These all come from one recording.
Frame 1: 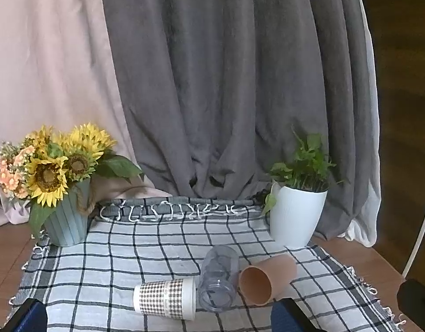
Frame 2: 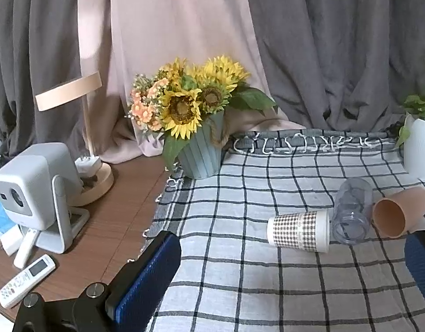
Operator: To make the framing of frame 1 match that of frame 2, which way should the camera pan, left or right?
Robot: left
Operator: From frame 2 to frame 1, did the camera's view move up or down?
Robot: up
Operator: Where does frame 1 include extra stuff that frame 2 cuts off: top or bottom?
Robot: top
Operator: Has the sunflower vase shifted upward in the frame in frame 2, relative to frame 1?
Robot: yes
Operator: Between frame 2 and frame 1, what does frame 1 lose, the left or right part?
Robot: left
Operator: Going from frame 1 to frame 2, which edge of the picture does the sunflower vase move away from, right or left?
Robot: left
